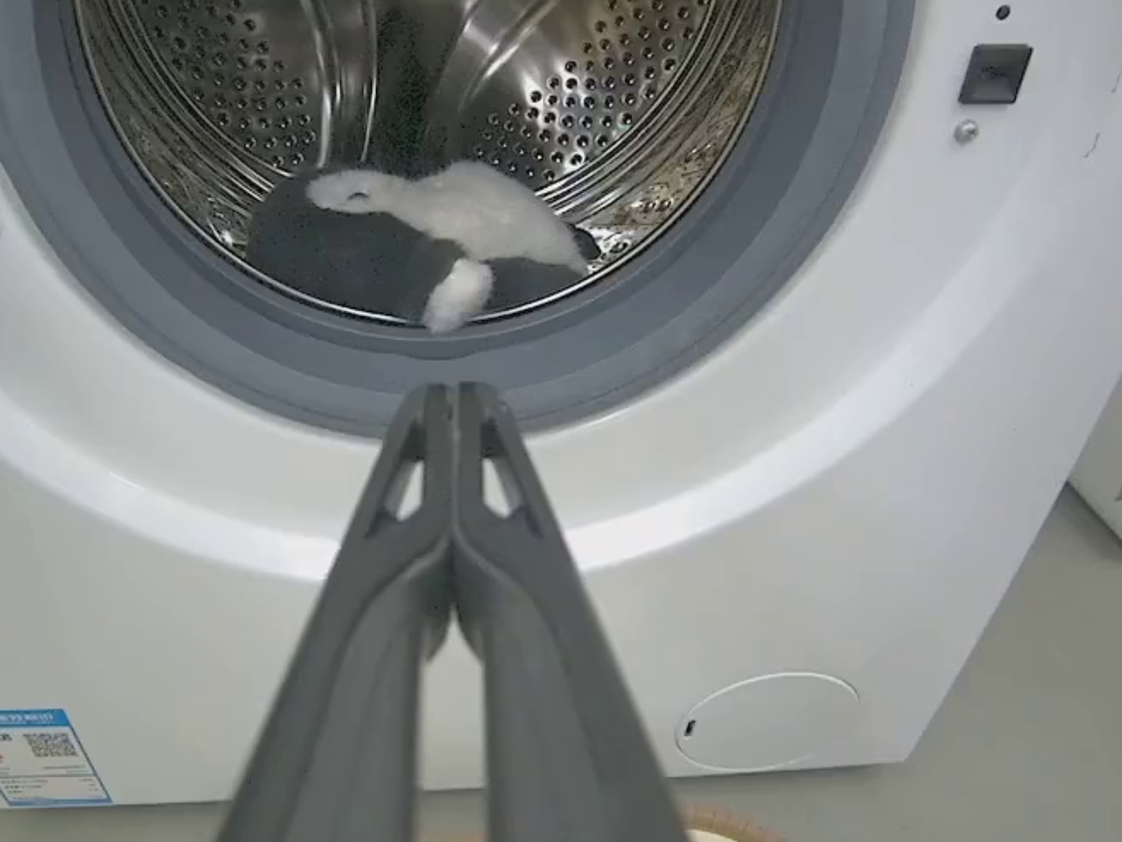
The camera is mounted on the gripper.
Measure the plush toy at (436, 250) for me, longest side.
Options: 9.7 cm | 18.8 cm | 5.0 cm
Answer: 18.8 cm
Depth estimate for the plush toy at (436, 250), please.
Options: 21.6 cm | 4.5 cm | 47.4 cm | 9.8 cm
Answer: 47.4 cm
